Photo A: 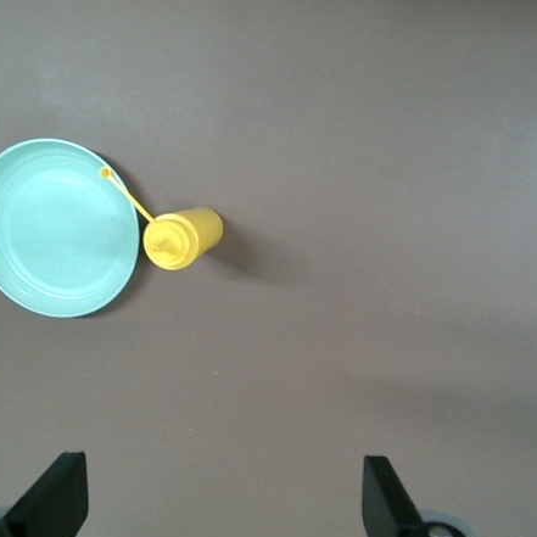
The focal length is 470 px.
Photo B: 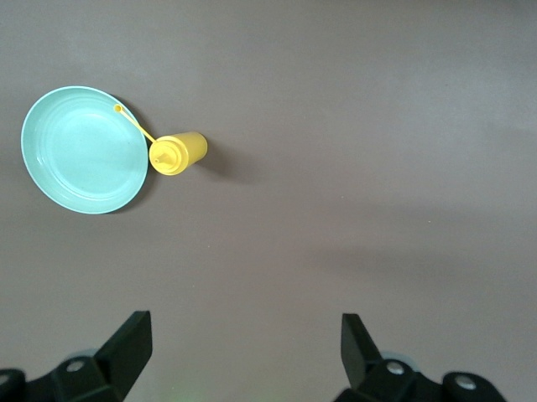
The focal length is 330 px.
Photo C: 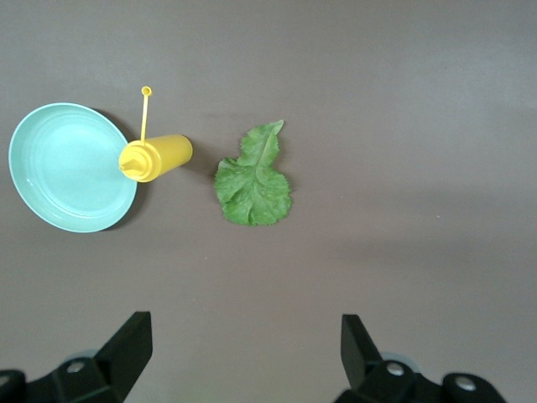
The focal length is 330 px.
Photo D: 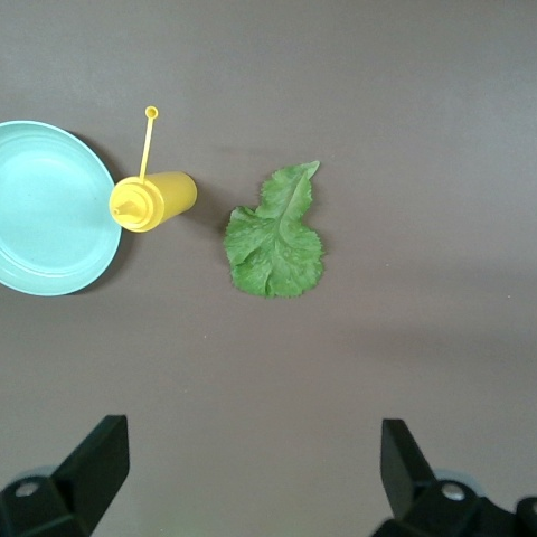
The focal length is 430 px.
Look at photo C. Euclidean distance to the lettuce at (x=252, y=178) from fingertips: 35 cm
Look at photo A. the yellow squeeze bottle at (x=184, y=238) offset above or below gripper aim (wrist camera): 8 cm up
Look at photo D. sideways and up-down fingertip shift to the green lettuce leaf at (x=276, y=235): 0 cm to the right, 6 cm up
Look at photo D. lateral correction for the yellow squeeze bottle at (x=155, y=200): 10 cm to the left
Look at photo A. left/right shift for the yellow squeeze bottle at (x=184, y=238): 5 cm to the left
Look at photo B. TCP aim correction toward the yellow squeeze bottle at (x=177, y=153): 10 cm to the left, 9 cm up
